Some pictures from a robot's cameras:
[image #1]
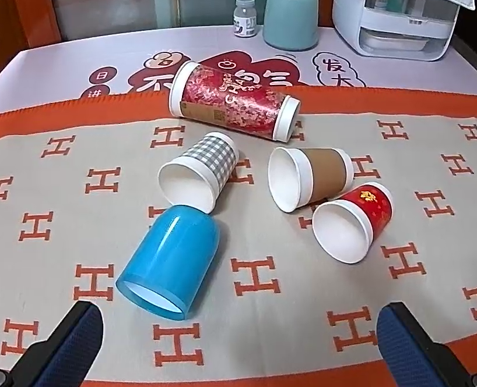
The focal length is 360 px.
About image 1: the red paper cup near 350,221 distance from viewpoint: 14.1 in
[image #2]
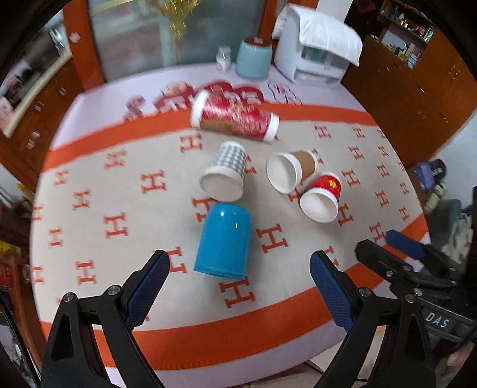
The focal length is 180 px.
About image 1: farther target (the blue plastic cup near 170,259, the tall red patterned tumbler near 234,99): The tall red patterned tumbler
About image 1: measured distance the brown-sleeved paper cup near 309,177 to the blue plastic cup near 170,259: 6.8 in
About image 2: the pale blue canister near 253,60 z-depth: 17.5 in
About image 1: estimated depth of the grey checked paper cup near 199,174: 14.8 in
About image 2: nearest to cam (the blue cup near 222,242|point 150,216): The blue cup near 222,242
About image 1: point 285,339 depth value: 12.9 in
